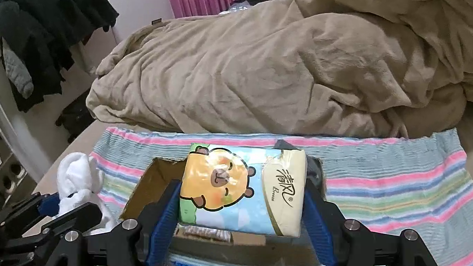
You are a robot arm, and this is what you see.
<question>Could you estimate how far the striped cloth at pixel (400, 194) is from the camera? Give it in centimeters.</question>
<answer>About 25.0 cm.</answer>
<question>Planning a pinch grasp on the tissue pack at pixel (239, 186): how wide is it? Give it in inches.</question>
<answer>Approximately 1.7 in.</answer>
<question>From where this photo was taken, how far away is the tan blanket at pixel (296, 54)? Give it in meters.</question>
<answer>The tan blanket at pixel (296, 54) sits about 0.343 m away.</answer>
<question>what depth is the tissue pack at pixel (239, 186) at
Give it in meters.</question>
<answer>0.102 m from the camera.</answer>
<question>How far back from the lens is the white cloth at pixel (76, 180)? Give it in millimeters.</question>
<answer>Close to 134 mm.</answer>
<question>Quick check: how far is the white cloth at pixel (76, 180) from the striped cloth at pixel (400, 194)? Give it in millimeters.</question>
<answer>I'd say 401 mm.</answer>
